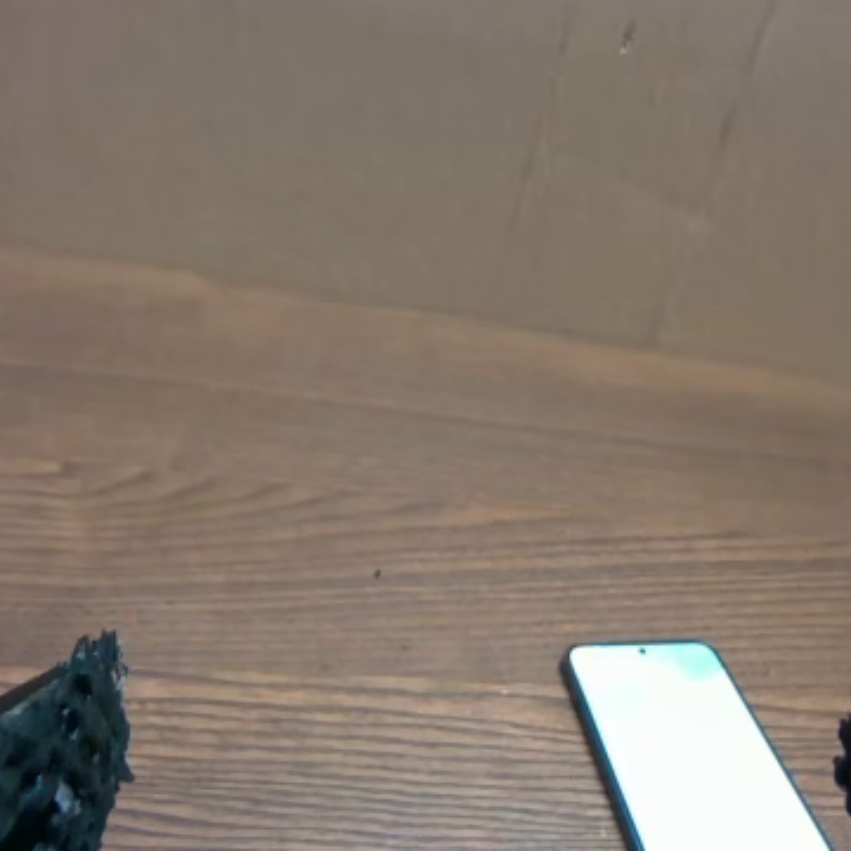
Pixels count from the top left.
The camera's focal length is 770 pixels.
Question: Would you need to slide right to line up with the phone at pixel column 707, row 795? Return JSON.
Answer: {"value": true}

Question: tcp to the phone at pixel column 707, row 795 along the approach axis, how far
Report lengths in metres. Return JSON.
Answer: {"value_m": 0.124}

